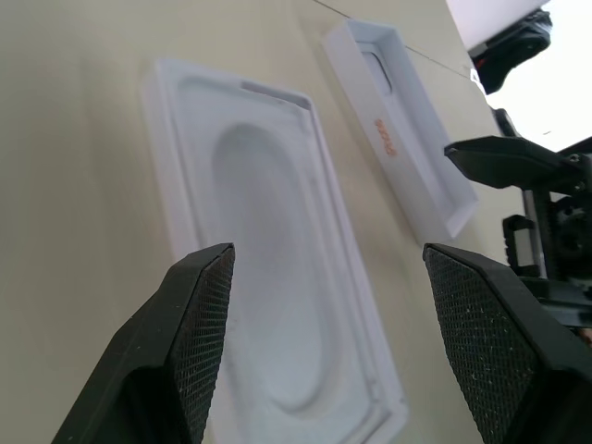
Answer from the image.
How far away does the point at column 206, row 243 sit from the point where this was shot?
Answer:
about 14.4 cm
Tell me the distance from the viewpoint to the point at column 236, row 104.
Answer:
about 18.7 cm
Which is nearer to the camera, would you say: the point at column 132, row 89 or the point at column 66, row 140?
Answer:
the point at column 66, row 140
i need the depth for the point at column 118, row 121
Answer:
about 14.8 cm
